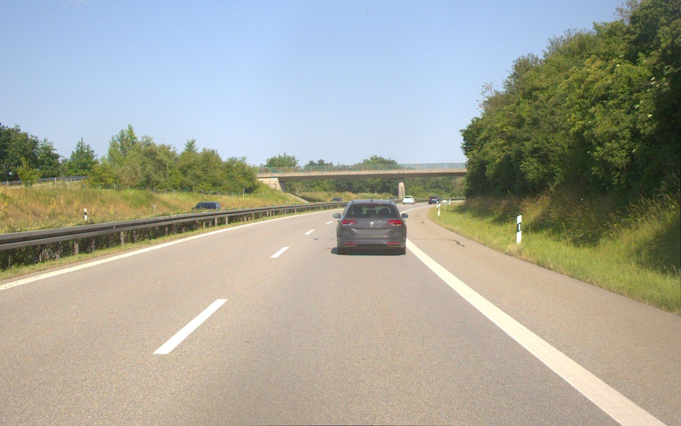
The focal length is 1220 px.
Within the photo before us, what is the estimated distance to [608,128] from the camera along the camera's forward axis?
130ft

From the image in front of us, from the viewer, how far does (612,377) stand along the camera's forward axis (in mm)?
10309

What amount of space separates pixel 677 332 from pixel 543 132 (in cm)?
4880

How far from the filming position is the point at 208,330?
43.9 feet

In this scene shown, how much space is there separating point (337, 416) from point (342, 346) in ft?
12.8

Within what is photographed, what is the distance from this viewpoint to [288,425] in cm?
804

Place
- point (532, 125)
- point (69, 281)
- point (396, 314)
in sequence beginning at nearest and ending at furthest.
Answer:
point (396, 314)
point (69, 281)
point (532, 125)

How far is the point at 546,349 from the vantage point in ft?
39.8

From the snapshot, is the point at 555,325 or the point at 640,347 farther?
the point at 555,325

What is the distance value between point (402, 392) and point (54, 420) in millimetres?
2721

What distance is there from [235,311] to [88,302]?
7.61ft

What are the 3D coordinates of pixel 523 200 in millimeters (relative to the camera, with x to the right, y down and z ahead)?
(10759, -500, 70440)

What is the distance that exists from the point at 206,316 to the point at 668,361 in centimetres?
588

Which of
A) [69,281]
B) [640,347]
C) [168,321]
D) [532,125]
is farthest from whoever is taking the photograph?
[532,125]

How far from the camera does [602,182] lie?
47276 mm

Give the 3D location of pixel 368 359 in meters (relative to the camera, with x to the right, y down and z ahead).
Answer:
(0.28, 1.38, 11.23)

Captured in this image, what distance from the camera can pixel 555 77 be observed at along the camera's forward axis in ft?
228

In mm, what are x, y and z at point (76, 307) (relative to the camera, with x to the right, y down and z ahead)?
(-3434, 1285, 15940)

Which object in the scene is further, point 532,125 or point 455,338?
point 532,125

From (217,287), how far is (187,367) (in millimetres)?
8739

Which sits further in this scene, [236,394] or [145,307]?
[145,307]

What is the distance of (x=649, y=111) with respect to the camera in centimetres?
3827

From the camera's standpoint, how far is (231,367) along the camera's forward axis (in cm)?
1059
